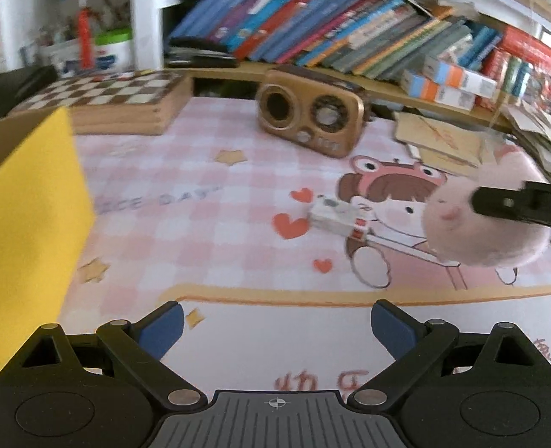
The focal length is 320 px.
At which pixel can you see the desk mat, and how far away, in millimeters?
(235, 197), 307 millimeters

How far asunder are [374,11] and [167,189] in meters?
0.46

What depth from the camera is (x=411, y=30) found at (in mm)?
459

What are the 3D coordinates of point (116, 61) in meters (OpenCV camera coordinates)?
(-0.306, -0.311, 0.497)

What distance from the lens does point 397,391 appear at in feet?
0.20

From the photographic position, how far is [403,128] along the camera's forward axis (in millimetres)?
459

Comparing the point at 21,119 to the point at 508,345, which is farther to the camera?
the point at 21,119

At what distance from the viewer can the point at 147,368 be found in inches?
2.70

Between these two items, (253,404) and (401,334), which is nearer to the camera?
(253,404)

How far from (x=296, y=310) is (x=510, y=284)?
0.23 m

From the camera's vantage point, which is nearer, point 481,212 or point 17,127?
point 481,212

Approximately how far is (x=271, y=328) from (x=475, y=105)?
589mm

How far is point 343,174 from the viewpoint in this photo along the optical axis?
13.98 inches

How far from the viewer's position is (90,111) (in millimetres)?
355

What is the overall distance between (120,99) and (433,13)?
545mm

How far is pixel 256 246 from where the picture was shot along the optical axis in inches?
10.41

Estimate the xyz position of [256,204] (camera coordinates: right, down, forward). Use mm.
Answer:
(-18, -19, 303)

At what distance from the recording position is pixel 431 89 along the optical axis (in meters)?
0.48
